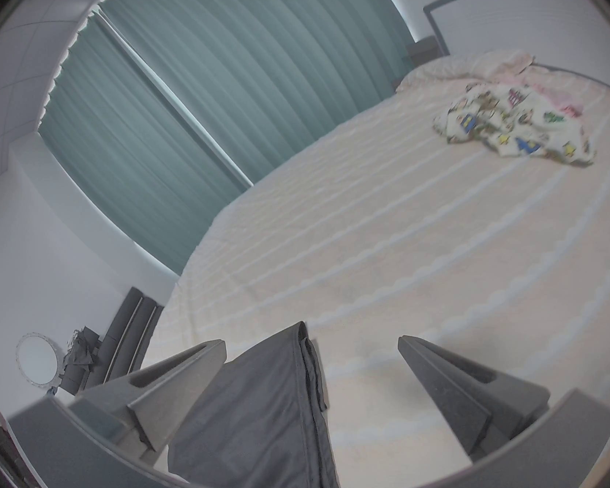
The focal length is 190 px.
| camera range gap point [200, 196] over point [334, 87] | 457 mm |
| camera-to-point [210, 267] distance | 676 mm |
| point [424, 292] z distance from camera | 198 mm |
